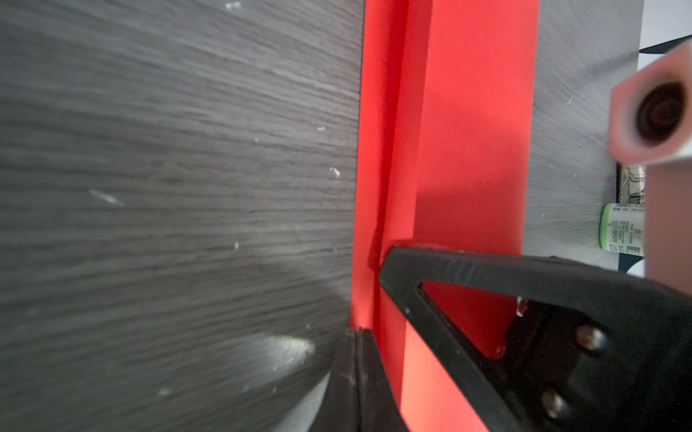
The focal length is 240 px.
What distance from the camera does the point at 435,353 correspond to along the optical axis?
0.258 ft

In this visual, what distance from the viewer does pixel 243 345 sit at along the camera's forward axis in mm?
72

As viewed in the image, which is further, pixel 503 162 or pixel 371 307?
pixel 503 162

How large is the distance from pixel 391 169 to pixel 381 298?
4.9cm

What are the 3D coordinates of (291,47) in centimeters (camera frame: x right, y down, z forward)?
(-1.8, -4.6, 7.3)

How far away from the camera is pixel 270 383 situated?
0.078 m

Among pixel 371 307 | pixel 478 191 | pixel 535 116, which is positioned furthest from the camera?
pixel 535 116

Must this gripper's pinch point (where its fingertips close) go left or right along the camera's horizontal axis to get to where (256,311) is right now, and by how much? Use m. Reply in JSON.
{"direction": "left", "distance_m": 0.029}

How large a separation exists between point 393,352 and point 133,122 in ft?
0.342

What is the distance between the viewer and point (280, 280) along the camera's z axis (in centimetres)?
7.7

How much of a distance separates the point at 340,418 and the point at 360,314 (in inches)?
1.58

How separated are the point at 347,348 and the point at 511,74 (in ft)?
0.511

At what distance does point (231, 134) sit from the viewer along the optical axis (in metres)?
0.066

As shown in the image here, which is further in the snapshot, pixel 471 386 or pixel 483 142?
pixel 483 142

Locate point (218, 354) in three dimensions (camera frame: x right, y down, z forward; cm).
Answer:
(-3.8, 3.9, 6.9)

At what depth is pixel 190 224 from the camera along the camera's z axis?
0.062m

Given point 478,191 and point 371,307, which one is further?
point 478,191

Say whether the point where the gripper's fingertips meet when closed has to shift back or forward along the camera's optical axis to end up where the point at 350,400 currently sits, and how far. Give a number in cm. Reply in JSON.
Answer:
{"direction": "back", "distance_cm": 3.3}

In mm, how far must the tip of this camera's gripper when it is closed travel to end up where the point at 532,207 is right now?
177

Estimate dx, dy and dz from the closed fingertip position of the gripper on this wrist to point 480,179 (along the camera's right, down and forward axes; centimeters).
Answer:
(6.5, -6.4, 2.6)

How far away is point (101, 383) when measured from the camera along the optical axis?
0.181 feet

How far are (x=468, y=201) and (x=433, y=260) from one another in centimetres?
5.1

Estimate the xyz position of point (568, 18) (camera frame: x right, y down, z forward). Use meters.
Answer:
(0.184, -0.151, 0.204)

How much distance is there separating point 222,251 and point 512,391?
9.5 cm

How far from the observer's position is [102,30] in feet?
0.166

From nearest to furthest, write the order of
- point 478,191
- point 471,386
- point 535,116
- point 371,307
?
point 471,386 < point 371,307 < point 478,191 < point 535,116

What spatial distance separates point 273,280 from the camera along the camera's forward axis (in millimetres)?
76
